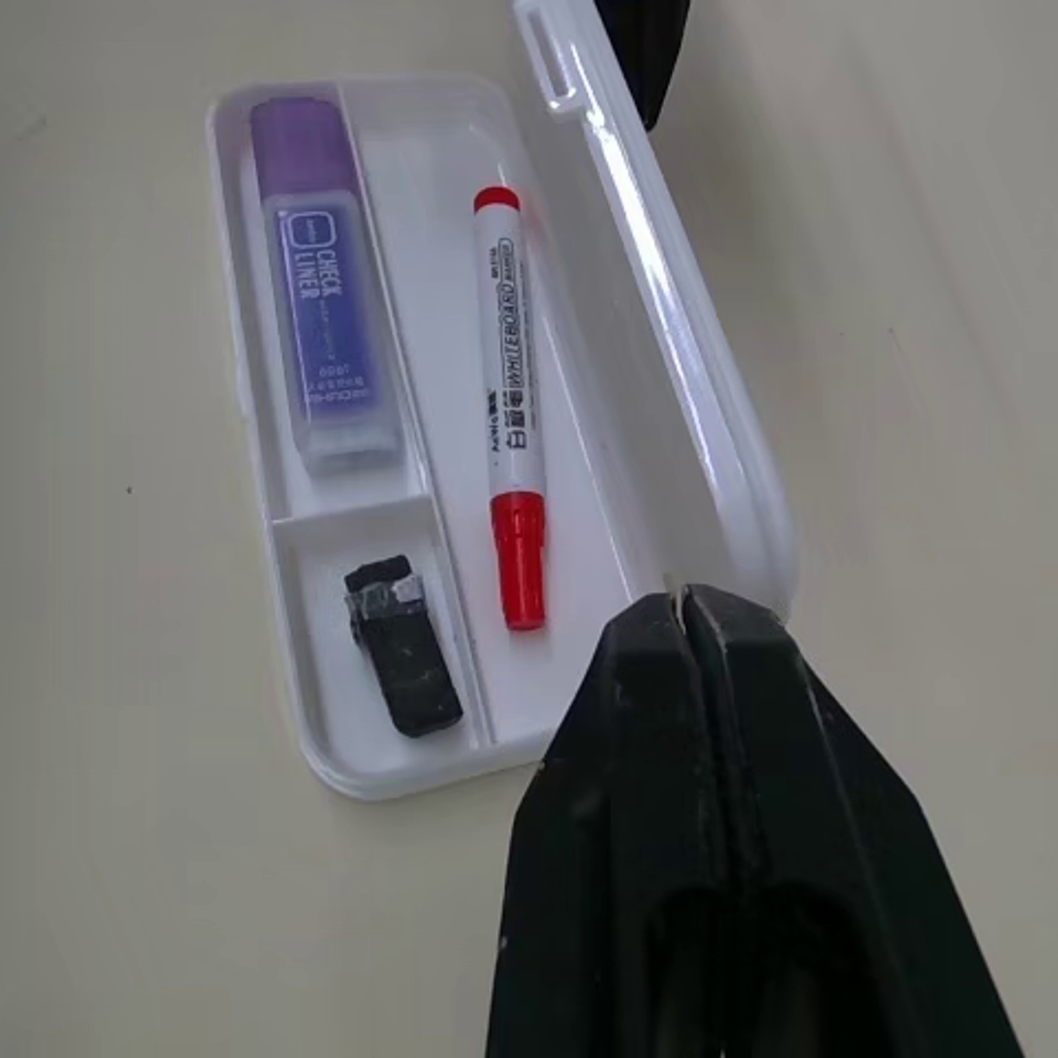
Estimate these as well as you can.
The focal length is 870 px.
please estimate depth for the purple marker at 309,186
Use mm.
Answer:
Roughly 235 mm
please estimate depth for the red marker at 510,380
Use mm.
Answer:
Roughly 226 mm
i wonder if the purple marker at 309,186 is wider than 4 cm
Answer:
No
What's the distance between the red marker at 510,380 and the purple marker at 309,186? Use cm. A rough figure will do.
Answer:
Roughly 8 cm
